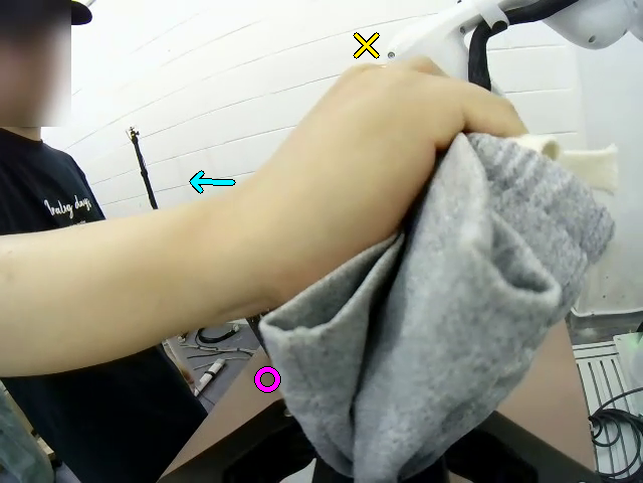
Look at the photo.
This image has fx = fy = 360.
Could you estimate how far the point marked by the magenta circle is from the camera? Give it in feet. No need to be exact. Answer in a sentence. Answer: From the lens, the point marked by the magenta circle is about 2 feet away.
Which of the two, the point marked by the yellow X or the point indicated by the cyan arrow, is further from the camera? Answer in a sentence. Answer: Of the pair the point marked by the yellow X and the point indicated by the cyan arrow, the one farther out is the point indicated by the cyan arrow.
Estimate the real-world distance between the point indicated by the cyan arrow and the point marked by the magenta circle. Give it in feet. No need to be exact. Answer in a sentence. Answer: The distance separating the point indicated by the cyan arrow and the point marked by the magenta circle is roughly 6 feet.
